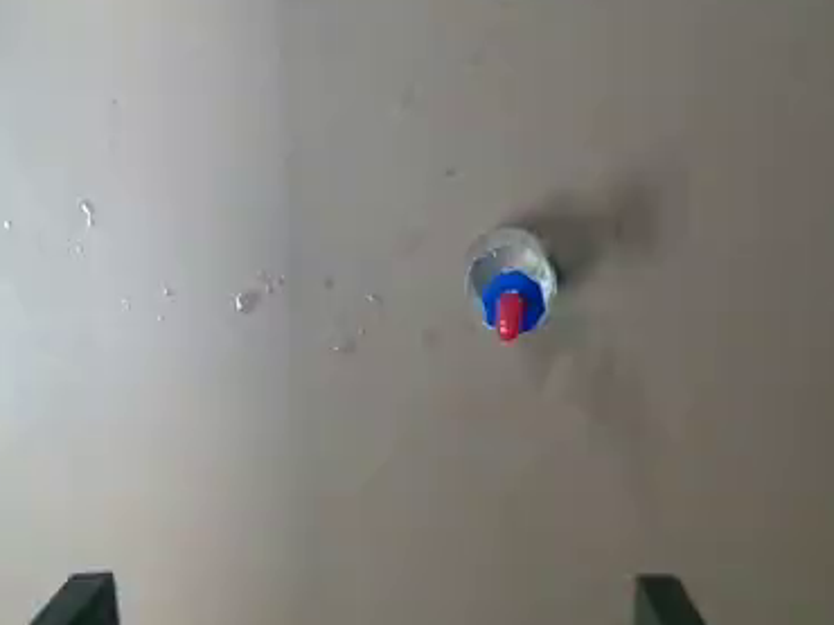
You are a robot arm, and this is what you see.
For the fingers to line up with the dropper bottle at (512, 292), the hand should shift 5.2 cm to the right.
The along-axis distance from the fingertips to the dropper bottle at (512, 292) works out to 32.6 cm.
